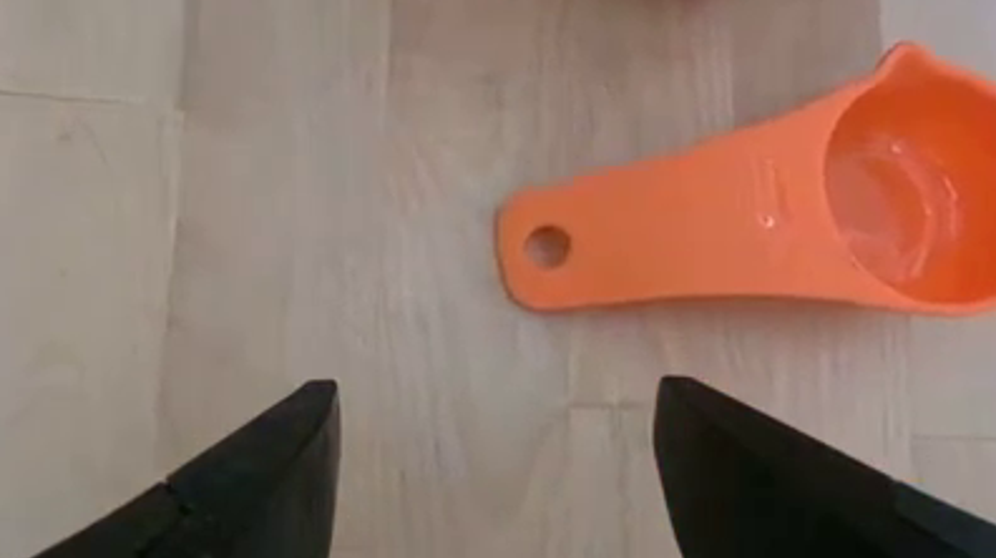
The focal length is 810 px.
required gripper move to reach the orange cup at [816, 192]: 7.9 cm right, 0.8 cm up, 8.1 cm forward.
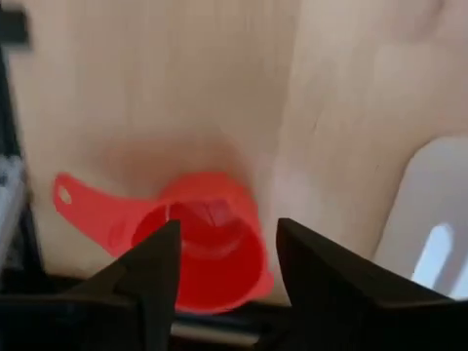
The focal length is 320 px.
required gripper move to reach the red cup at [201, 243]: 0.8 cm left, 7.7 cm down, 11.2 cm forward.
